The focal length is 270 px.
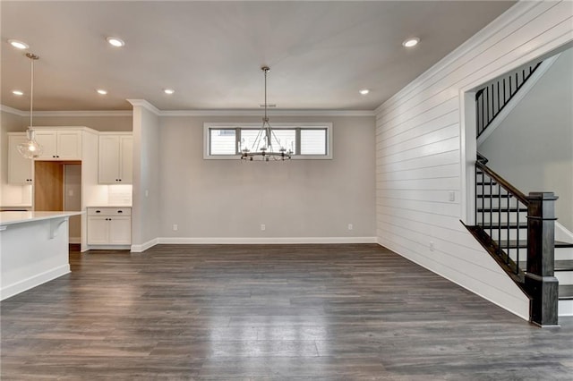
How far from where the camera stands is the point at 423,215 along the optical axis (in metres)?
4.28

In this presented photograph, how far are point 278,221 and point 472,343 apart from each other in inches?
173

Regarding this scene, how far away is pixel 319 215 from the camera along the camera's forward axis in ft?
20.4

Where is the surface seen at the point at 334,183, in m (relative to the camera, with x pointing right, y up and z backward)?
(1.12, 0.16, -6.22)

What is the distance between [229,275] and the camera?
12.9 ft

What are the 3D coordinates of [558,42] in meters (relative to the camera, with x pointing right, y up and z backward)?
(2.33, 1.27, -2.29)

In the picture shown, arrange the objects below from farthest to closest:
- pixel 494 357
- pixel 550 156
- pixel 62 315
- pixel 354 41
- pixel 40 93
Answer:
1. pixel 40 93
2. pixel 550 156
3. pixel 354 41
4. pixel 62 315
5. pixel 494 357

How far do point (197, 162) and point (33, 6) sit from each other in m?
3.79

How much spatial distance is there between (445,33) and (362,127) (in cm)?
322

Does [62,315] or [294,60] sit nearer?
[62,315]

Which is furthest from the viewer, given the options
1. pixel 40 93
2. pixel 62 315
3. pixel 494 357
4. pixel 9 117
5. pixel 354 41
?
pixel 9 117

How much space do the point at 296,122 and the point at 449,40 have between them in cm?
348

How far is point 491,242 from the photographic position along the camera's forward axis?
306 cm

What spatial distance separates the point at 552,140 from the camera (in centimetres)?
391

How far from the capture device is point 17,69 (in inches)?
157

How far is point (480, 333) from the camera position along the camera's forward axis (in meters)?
2.36

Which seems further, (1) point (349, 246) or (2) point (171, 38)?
(1) point (349, 246)

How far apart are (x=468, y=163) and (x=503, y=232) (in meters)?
1.04

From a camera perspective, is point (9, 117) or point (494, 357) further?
point (9, 117)

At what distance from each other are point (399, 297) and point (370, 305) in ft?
1.53

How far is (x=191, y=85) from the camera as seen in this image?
4.57 m

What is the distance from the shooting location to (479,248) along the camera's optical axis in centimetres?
313

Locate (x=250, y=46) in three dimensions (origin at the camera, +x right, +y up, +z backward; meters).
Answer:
(-0.45, 1.78, -3.28)
